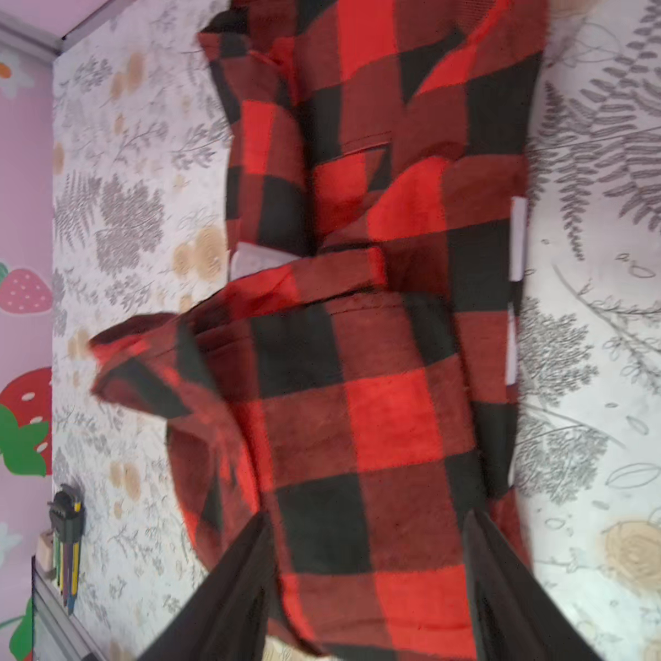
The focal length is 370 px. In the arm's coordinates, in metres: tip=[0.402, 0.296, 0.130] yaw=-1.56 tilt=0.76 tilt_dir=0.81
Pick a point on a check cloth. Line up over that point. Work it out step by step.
Check cloth: pixel (362, 342)
Where the gripper would land: (471, 450)
Offset right in the image ≈ -0.047 m
Offset up in the image ≈ 0.045 m
Image right, in the arm's axes = (cos(yaw), sin(yaw)) = (cos(-1.56), sin(-1.56)) = (0.011, -1.000)
Image up, in the arm's axes = (-sin(yaw), cos(yaw)) = (1.000, 0.011)
Move = offset right × image right + offset up × image up = -0.047 × (0.011, -1.000) + 0.045 × (1.000, 0.011) = (0.044, 0.047) m
Goal = tip + move = (0.402, 0.296) + (0.044, 0.047) = (0.446, 0.343) m
Distance to move = √(0.044² + 0.047²) = 0.064 m
Lined up to begin with (within 0.02 m)? 0.064 ≥ 0.02, so no
